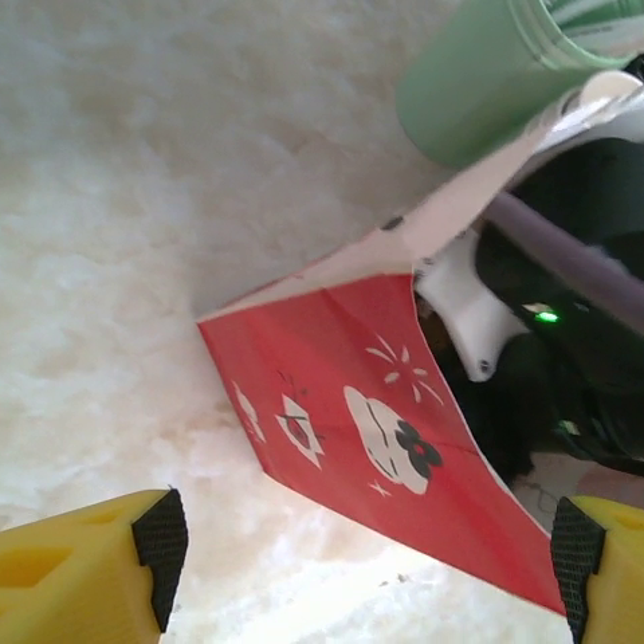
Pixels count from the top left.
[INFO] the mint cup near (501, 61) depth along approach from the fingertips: 30.6 centimeters
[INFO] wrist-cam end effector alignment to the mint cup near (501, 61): right by 8.3 centimeters, up by 7.7 centimeters
